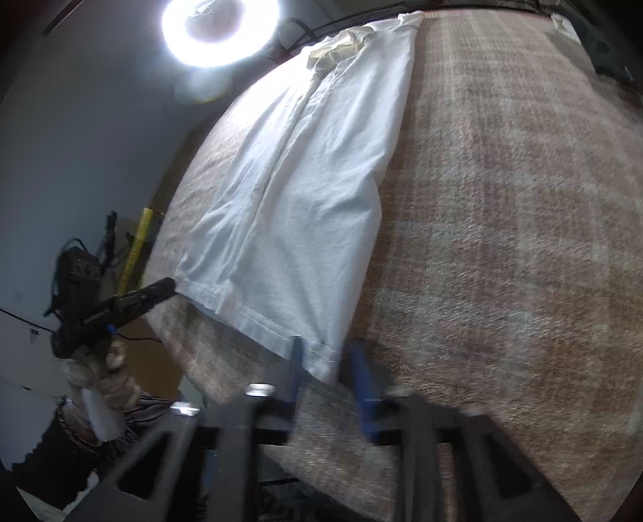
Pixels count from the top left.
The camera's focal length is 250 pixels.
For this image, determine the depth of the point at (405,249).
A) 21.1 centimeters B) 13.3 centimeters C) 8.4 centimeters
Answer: B)
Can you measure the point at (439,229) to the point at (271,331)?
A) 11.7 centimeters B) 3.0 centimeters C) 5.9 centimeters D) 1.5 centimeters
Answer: A)
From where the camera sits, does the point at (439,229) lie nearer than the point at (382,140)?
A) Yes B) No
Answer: A)
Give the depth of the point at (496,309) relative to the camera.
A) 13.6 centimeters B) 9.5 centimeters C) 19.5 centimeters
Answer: B)
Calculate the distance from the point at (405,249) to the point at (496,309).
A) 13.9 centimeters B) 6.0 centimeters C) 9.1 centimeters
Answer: B)
